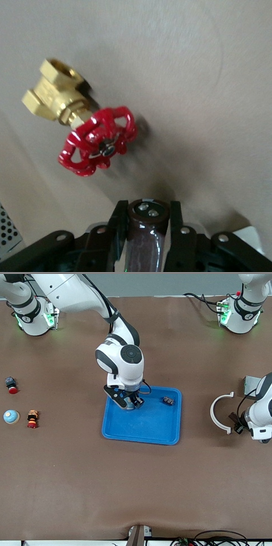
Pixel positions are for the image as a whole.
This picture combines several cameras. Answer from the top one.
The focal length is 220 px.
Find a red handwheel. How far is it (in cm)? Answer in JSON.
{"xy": [92, 136], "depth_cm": 11.4}
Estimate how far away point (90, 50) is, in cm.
15.0
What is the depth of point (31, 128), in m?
0.17
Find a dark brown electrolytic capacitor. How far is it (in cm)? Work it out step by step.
Position in the image: (147, 227)
Edge pixels: (128, 234), (165, 237)
Apparent size = √((165 − 128)² + (237 − 234)²) = 37 px
Real size ≈ 2.3 cm
Depth = focal length × real size ÷ apparent size = 220 × 2.3 ÷ 37 = 13.7 cm
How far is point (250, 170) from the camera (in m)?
0.15
